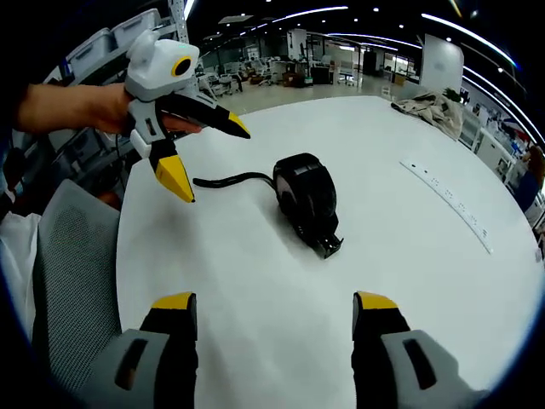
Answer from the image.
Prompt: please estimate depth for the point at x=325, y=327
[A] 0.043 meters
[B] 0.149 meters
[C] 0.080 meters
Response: B

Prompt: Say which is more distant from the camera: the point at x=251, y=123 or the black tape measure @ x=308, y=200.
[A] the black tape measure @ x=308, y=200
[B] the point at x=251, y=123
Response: B

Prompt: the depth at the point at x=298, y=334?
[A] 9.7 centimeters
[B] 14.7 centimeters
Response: B

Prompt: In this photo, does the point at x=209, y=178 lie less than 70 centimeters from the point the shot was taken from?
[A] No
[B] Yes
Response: B

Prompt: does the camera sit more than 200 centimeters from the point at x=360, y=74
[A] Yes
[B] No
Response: A

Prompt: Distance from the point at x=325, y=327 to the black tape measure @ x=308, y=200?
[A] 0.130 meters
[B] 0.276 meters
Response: A

